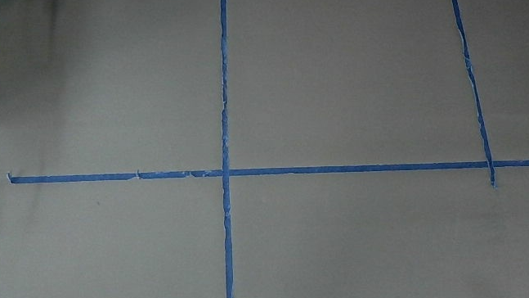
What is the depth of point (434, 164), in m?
0.85
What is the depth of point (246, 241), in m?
0.79
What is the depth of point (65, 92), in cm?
87.7
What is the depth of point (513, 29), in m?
0.96
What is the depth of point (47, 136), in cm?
84.5
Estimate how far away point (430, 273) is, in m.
0.79
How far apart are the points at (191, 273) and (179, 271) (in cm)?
1.7
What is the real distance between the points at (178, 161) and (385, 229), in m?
0.32
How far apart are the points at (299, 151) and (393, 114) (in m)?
0.16
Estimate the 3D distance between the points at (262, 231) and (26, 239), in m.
0.33
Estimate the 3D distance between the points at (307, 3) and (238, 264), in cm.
44.7
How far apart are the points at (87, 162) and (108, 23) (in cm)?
23.8
